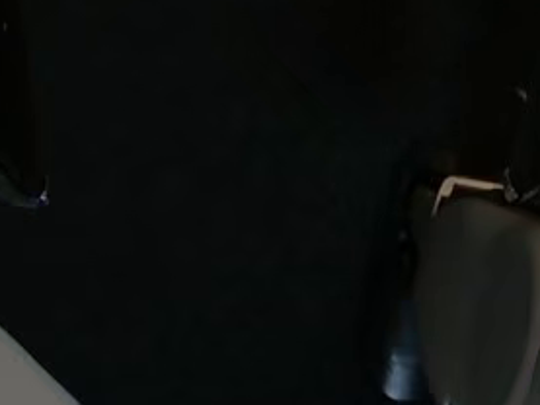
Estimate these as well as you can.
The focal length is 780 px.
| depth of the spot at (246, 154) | 0.551 m |
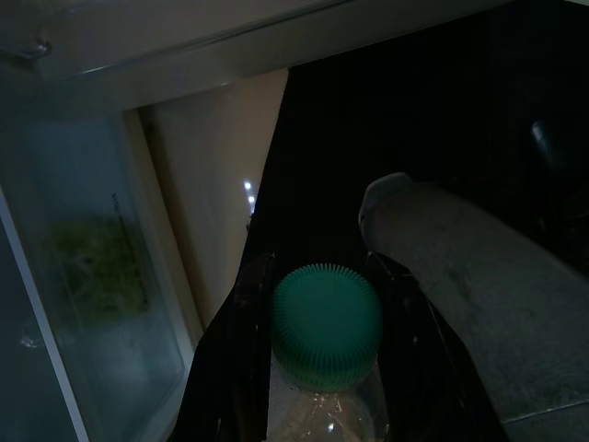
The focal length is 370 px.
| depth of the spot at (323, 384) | 0.083 m |
